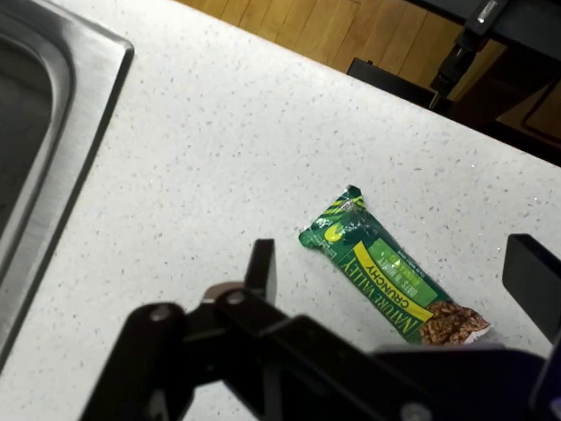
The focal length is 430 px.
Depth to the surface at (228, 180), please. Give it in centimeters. Looks like 32.0 cm.
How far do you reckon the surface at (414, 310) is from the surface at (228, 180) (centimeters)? Approximately 15.9 cm.
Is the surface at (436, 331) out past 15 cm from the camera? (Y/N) Y
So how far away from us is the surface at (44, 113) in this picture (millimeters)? About 485 mm from the camera.
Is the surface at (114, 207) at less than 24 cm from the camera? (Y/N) N
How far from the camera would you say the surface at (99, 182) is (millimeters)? 341 mm or so.
